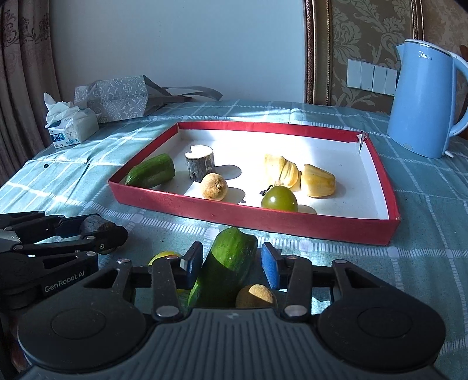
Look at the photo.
**Question:** A list sorted from nearest to farthest from the camera puts the blue kettle seen at (411,119) before the green tomato seen at (278,198). Is that order wrong or correct?
**Answer:** Wrong

**Question:** If the green cucumber seen at (156,170) and the green tomato seen at (278,198) were swept leftward together in the camera's view, which of the green tomato seen at (278,198) or the green cucumber seen at (156,170) would be at the back, liable to be bumped from behind?
**Answer:** The green tomato

**Question:** Placing cropped thumbnails of the blue kettle seen at (411,119) and the green cucumber seen at (156,170) side by side in their original left-to-right order, which would be at the right end, the blue kettle seen at (411,119) or the green cucumber seen at (156,170)?
**Answer:** The blue kettle

**Question:** Which side of centre, left or right, is the only one the blue kettle seen at (411,119) is present in?
**Answer:** Right

**Question:** Was the camera aimed too far left to have the grey patterned bag seen at (132,96) centred?
**Answer:** No

